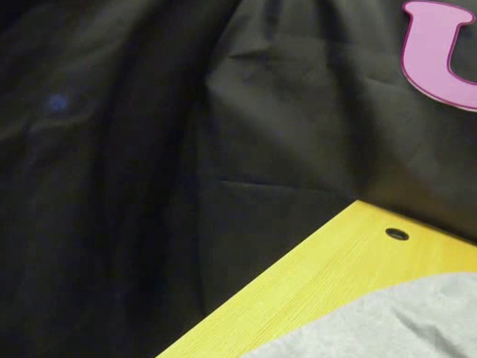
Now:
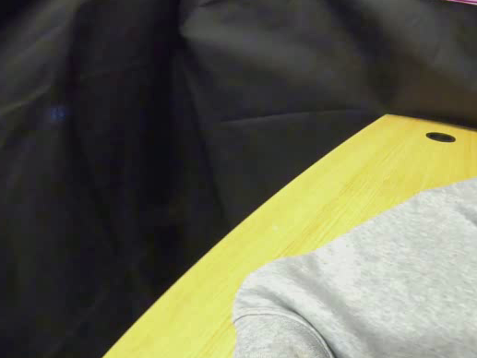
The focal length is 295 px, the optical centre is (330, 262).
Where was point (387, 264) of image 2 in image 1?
[335, 344]
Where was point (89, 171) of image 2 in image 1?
[101, 206]
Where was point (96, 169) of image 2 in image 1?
[107, 205]
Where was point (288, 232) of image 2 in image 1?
[269, 309]
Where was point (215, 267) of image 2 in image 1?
[216, 328]
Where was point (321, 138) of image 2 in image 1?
[298, 213]
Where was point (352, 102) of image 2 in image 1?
[332, 185]
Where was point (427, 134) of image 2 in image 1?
[387, 229]
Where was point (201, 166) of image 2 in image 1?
[190, 217]
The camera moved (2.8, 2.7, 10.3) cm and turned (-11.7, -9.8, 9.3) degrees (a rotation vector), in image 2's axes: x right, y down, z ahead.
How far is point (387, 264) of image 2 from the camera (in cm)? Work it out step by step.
In image 1: (335, 344)
Lens distortion: too large to triangulate
Estimated depth ≈ 20.3 cm
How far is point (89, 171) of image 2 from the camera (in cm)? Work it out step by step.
In image 1: (101, 206)
Lens distortion: too large to triangulate
Estimated depth ≈ 31.6 cm
